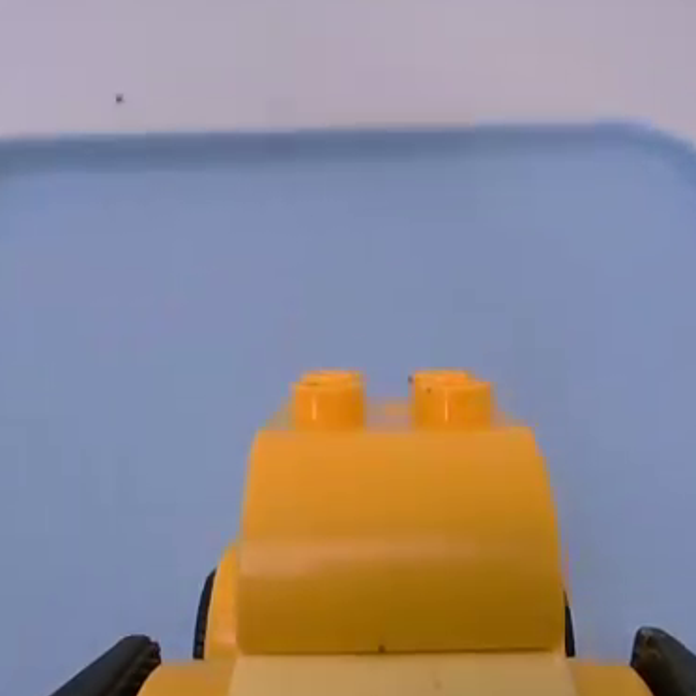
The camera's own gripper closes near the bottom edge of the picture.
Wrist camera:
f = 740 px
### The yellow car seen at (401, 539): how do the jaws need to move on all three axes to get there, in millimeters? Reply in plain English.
Seen from the gripper's frame, the fingertips reach the yellow car seen at (401, 539) by moving 1 mm right, 26 mm up and 7 mm back.

